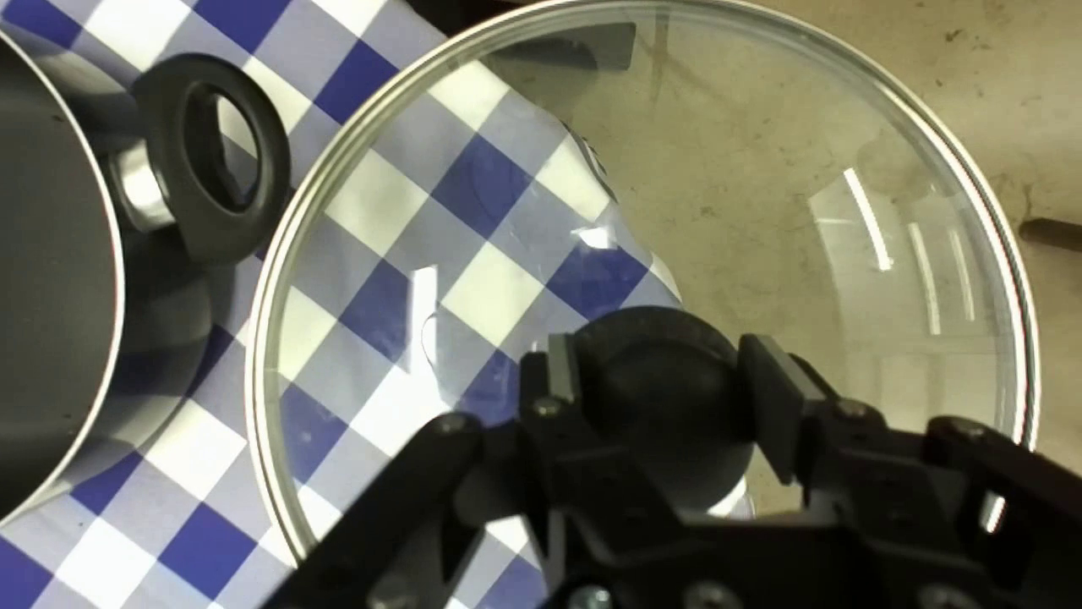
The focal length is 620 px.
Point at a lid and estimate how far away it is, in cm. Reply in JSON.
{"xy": [538, 170], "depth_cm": 33.8}
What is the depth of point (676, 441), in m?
0.152
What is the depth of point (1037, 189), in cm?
107.1
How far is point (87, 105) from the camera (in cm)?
24.4
